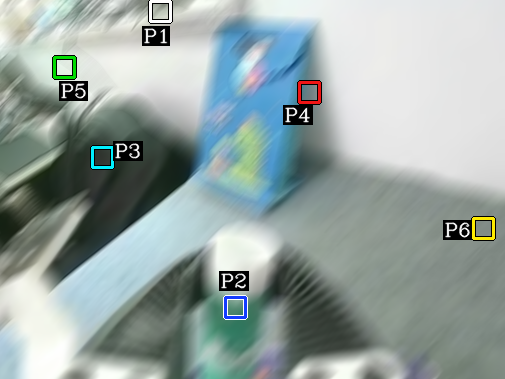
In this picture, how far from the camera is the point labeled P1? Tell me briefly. 64.9 centimeters.
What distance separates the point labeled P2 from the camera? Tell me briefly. 11.4 centimeters.
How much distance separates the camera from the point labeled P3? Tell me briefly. I'd estimate 75.9 centimeters.
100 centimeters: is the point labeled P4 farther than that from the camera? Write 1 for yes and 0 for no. 0
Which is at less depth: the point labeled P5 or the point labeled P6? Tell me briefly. Closer: the point labeled P6
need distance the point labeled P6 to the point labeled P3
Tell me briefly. ~69.6 centimeters
